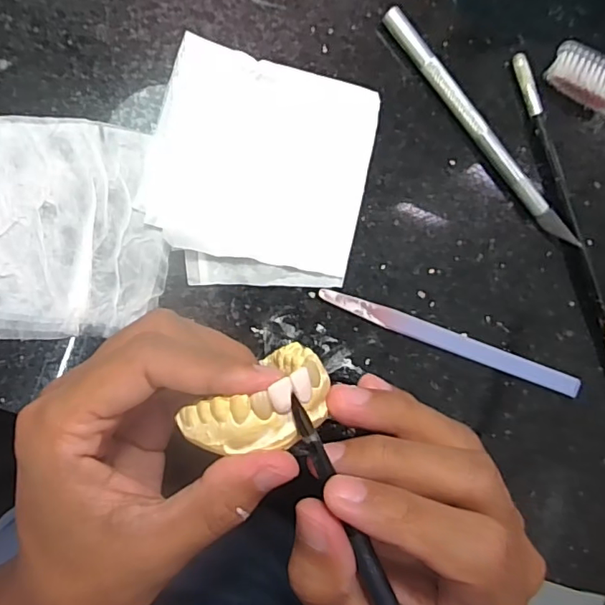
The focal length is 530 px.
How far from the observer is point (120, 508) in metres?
0.162

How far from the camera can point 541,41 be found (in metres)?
0.272

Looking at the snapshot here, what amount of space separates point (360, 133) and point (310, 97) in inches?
1.07

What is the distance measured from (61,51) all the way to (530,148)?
218 mm

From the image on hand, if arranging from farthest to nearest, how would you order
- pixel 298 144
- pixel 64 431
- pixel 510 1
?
pixel 510 1
pixel 298 144
pixel 64 431

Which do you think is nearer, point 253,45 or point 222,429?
point 222,429

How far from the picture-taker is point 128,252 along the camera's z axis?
0.739 feet

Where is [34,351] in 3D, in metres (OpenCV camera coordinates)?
(-0.116, 0.021, 0.215)

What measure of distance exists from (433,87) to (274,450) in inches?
7.30

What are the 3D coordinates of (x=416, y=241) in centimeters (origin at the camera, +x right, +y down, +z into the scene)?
(5.2, -2.8, 25.8)

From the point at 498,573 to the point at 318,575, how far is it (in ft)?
0.167

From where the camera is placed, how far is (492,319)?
26.7 centimetres

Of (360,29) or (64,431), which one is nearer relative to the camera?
(64,431)

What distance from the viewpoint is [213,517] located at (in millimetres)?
154

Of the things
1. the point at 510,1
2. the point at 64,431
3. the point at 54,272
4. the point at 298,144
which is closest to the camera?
the point at 64,431

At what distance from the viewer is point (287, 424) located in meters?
0.160

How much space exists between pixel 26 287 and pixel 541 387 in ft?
0.806

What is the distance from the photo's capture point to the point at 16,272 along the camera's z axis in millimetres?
213

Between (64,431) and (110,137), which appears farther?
(110,137)

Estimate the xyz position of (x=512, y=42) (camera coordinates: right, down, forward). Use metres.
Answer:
(0.096, -0.120, 0.270)

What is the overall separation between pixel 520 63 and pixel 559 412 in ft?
0.548

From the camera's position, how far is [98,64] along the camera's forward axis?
0.224 m

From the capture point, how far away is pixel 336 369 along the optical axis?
0.812 feet
